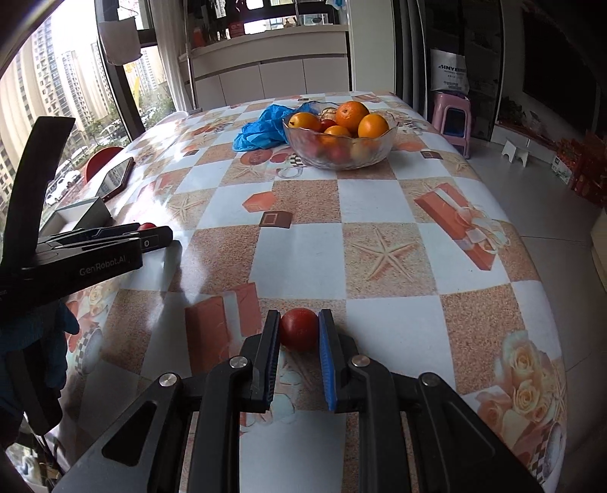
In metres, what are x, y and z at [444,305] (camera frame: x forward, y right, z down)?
(0.124, 0.092, 0.029)

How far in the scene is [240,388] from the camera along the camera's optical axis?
0.220 feet

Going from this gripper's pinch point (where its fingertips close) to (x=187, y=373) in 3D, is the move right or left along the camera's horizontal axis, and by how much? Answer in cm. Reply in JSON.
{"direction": "left", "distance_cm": 6.7}

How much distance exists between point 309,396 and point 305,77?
64.84 inches

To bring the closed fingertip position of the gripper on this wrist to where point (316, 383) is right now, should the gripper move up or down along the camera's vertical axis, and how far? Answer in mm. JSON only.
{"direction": "down", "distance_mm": 28}

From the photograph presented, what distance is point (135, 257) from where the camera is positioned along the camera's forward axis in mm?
117

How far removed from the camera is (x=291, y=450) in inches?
3.42

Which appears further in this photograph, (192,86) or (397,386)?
(192,86)

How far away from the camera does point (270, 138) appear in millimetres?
279

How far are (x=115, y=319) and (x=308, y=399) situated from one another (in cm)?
16.1

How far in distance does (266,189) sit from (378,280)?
0.140m

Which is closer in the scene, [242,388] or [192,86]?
[242,388]

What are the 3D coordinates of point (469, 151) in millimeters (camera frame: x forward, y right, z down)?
(1236, 1263, -796)

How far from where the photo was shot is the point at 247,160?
0.271 meters

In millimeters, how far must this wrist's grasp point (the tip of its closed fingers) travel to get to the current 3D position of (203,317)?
63

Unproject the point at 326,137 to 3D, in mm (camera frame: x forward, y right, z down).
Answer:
(183, 25, -106)

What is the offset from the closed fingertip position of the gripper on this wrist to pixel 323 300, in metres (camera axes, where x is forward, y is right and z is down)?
(0.010, 0.014, -0.011)

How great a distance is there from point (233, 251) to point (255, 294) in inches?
1.69

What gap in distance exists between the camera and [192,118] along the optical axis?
512 millimetres

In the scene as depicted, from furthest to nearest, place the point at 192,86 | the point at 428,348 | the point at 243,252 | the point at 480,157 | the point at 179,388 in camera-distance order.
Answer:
the point at 480,157
the point at 192,86
the point at 243,252
the point at 428,348
the point at 179,388

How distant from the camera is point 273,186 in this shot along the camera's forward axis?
22.3 centimetres

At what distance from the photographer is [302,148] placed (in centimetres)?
21.1

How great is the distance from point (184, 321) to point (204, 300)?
2.0cm

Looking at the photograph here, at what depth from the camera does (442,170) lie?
208 mm

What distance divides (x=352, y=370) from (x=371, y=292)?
74 mm

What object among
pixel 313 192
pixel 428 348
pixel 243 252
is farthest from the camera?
pixel 313 192

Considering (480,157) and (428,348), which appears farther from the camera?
(480,157)
